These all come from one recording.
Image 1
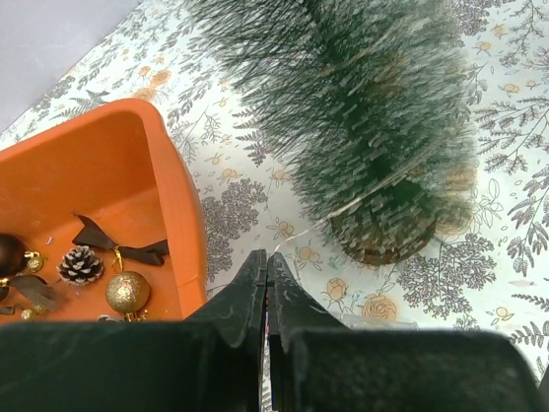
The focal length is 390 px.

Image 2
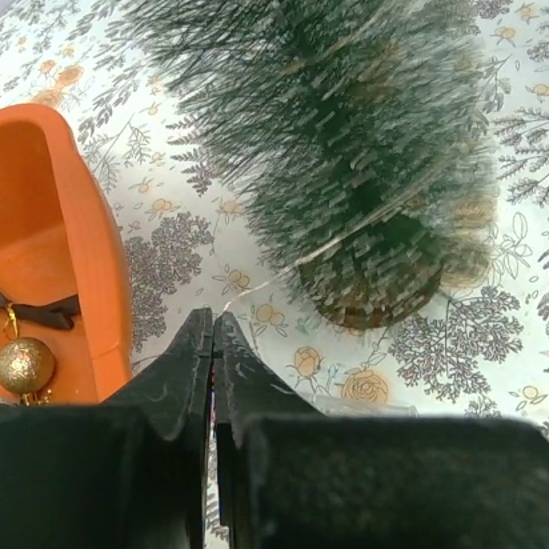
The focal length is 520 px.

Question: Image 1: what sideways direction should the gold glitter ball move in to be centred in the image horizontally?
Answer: Right

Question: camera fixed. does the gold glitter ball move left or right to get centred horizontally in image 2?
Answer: Right

